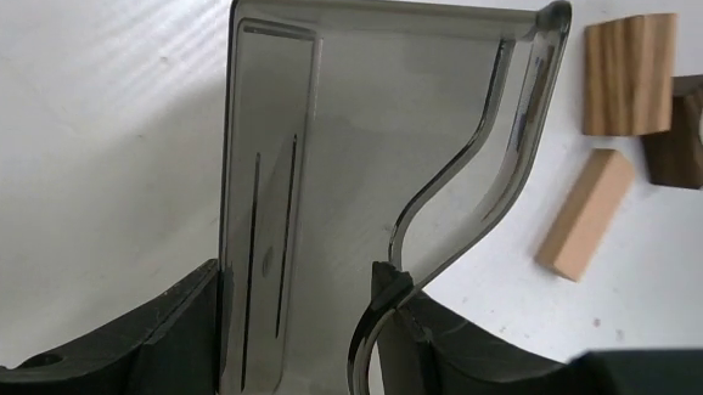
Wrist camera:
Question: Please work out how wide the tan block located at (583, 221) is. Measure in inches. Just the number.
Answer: 1.1

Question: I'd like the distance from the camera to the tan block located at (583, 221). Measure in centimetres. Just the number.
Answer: 26.3

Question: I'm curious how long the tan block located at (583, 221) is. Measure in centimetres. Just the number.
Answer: 7.7

